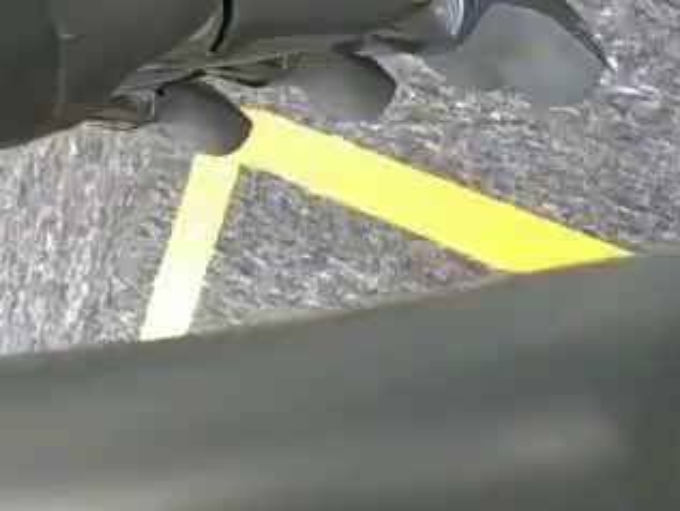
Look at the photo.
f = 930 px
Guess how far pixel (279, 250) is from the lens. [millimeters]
Depth: 734 mm.
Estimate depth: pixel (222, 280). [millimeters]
It's roughly 760 mm from the lens.
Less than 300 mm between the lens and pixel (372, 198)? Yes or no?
no
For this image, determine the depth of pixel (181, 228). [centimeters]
Pixel (181, 228) sits about 77.5 cm away.
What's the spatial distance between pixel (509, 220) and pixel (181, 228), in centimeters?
28.0 cm or so.
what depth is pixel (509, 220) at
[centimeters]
Depth: 64.9 cm.
